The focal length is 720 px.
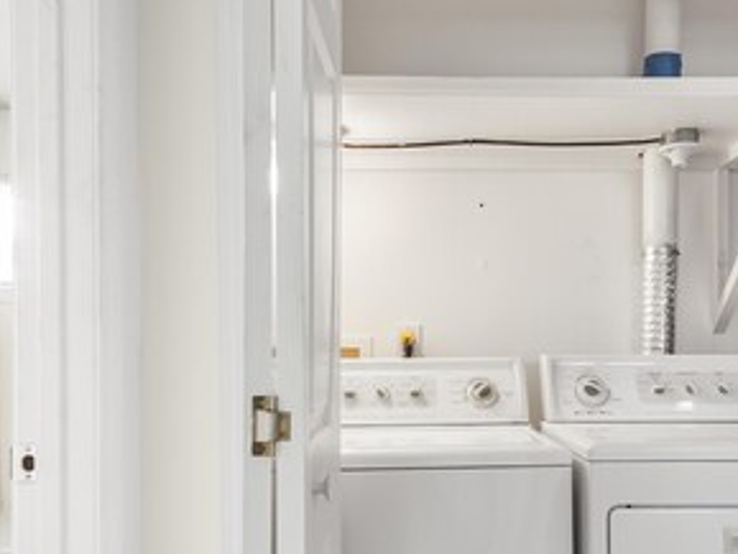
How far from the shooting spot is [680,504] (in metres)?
1.38

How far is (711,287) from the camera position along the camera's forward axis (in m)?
2.18

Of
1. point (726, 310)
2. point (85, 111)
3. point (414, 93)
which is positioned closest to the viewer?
point (85, 111)

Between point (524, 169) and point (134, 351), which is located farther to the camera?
point (524, 169)

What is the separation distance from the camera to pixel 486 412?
1931 millimetres

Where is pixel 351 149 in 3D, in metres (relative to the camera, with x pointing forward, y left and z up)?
(2.25, 0.04, 0.38)

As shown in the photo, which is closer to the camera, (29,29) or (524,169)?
(29,29)

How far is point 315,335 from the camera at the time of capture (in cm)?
100

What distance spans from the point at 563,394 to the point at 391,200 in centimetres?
80

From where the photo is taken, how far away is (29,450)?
100 centimetres

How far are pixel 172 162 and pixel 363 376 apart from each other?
1.00m

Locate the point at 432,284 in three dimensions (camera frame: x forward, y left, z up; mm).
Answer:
(2243, -206, -28)

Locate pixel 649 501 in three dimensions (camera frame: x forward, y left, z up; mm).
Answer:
(1387, -572, -457)

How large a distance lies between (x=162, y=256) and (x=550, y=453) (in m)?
0.87

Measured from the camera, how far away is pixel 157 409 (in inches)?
41.3

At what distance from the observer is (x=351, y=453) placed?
1.50 meters

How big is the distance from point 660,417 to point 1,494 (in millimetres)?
3404

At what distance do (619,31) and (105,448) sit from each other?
1.92m

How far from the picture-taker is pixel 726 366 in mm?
1904

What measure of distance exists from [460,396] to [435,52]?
105 centimetres

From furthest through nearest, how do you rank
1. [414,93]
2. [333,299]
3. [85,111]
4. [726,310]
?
[726,310], [414,93], [333,299], [85,111]

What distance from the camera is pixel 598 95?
1.78 m

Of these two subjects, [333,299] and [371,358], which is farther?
[371,358]
